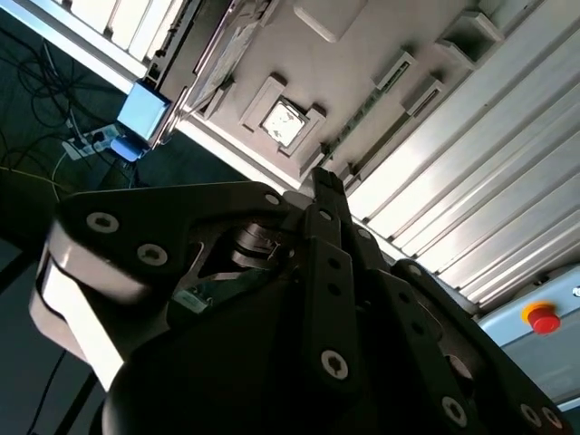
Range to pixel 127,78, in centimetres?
34.9
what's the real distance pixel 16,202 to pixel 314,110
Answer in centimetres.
159.4
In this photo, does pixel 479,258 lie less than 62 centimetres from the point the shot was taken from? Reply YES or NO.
YES
